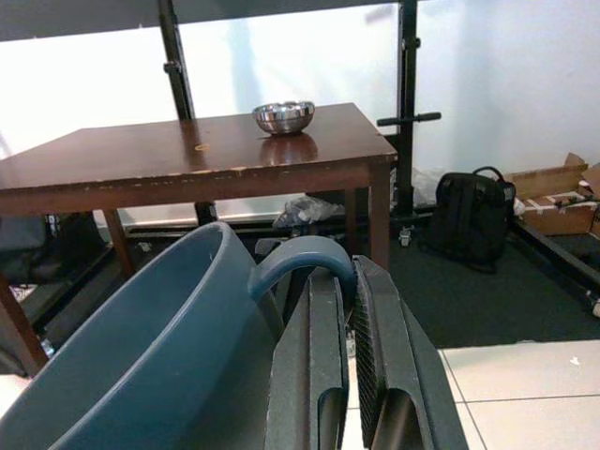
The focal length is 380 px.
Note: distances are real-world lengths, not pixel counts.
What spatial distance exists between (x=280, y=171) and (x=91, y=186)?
15.20 inches

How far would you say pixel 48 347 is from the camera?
3.936ft

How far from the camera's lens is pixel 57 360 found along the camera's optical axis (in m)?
0.164

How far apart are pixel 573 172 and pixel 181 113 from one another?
5.347ft

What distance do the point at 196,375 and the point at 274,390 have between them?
0.031 metres

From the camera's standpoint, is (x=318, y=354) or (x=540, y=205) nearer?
(x=318, y=354)

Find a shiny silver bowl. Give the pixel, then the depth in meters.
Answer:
(283, 117), 0.906 meters

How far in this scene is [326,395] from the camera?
0.064 m

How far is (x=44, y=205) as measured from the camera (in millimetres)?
791

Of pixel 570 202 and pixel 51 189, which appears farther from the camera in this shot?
pixel 570 202

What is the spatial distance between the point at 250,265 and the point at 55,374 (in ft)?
0.369

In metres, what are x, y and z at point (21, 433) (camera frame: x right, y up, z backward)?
(-0.105, -0.081, -0.144)

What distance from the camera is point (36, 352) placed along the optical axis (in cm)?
97.0

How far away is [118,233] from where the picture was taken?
141.5 centimetres

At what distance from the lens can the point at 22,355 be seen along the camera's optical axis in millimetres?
958

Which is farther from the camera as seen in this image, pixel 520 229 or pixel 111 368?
pixel 520 229

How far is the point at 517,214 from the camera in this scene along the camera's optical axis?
1.484 metres

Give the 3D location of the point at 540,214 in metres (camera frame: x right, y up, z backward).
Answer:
(0.978, 0.022, -1.531)
